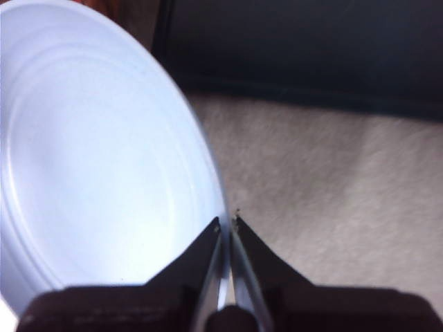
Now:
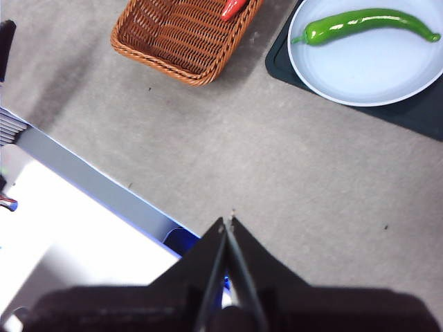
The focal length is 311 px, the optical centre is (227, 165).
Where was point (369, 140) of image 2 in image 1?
[341, 155]
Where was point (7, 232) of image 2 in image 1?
out of view
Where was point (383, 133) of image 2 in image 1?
[361, 137]
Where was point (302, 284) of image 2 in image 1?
on the gripper
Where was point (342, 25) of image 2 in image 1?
out of view
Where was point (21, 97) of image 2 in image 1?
out of view
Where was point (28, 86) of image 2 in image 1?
out of view
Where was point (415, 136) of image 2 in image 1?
[419, 128]
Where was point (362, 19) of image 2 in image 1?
out of view
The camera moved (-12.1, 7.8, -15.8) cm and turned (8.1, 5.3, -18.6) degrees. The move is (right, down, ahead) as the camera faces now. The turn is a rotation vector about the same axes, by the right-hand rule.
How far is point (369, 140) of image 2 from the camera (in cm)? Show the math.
Same point in image 1: (341, 155)
Lens distortion: small
Corrected for the turn = (341, 155) rotated by (-8.1, -5.3, 18.6) degrees = (301, 230)
Parallax in y = 230 - 140 = 90 px
Pixels from centre = 230 - 165 = 65 px
Depth = (focal length * move down - pixels from centre * move ahead) / parallax = (311 * 7.8 - 65 * (-15.8)) / 90 = (2425.8 - (-1027)) / 90 = 3452.8 / 90 = 38.4 cm
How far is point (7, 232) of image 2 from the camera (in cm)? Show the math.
Same point in image 1: out of view, so can't triangulate
Depth by eye ≈ 49.9 cm
